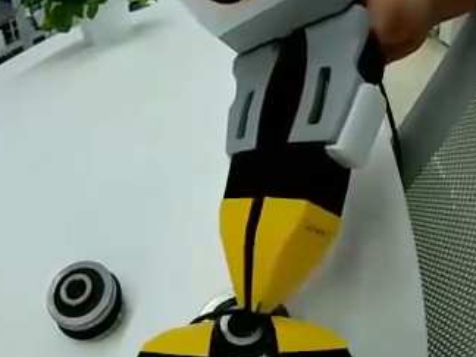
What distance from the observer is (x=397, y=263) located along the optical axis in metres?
0.158

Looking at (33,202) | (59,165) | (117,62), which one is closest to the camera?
(33,202)

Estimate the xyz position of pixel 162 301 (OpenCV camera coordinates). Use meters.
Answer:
(-0.041, 0.065, 0.153)

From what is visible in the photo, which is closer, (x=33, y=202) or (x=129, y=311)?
(x=129, y=311)

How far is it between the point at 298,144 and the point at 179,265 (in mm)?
101

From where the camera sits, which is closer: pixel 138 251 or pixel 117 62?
pixel 138 251

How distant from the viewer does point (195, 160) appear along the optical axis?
0.818ft

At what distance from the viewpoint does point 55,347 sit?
0.129m

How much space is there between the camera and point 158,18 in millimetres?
890

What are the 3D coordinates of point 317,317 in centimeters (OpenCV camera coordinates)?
(3.9, 6.9, 13.9)

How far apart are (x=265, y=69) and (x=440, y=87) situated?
0.173m

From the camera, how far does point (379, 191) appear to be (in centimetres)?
20.6

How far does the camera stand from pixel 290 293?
0.377ft

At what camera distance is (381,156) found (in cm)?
23.8

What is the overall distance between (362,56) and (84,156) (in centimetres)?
25.5

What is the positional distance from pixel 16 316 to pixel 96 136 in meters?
0.204

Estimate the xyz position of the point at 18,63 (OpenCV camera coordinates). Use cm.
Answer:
(-70.0, -35.9, 75.5)

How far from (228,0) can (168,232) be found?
5.43 inches

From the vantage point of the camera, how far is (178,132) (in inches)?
11.30

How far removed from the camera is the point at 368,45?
0.362ft

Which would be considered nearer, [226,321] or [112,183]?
[226,321]

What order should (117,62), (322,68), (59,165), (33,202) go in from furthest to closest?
(117,62), (59,165), (33,202), (322,68)

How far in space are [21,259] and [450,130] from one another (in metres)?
0.340
